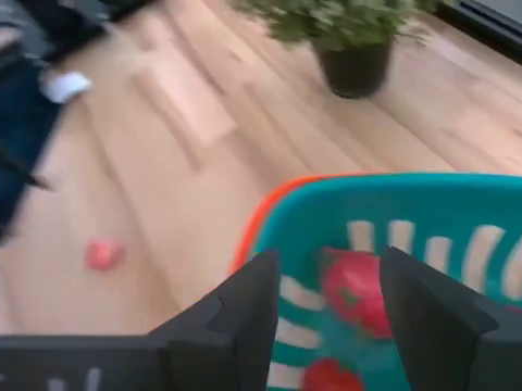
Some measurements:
Quick one: fingertip distance to the red tomato-like toy at pixel column 351, row 286?
(A) 0.231 m (B) 0.120 m (C) 0.062 m
B
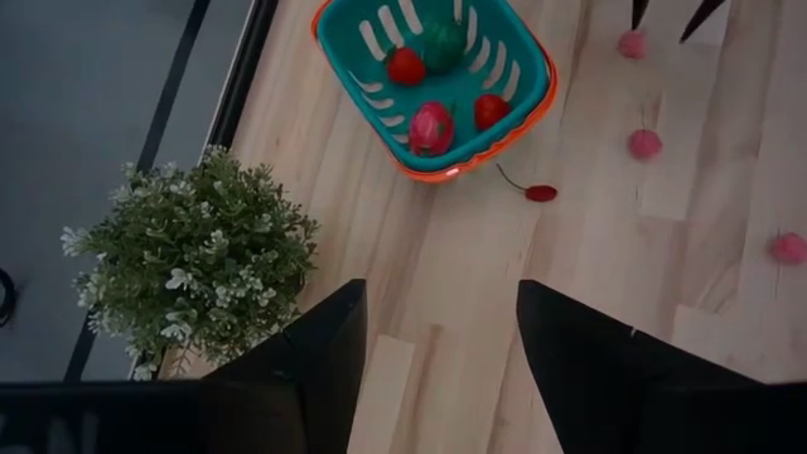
Quick one: fingertip distance to the red tomato-like toy at pixel column 492, row 107?
(A) 1.216 m (B) 2.257 m (C) 0.353 m (D) 0.655 m
C
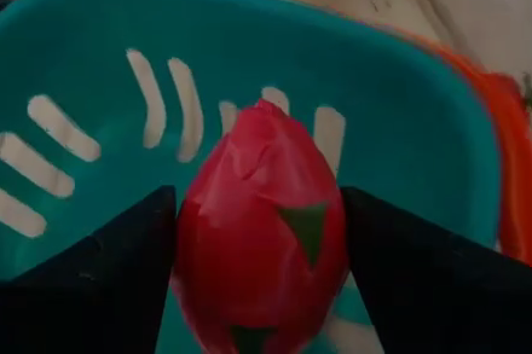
Quick one: fingertip distance to the red tomato-like toy at pixel column 261, row 263? Report lengths in m.
0.024 m
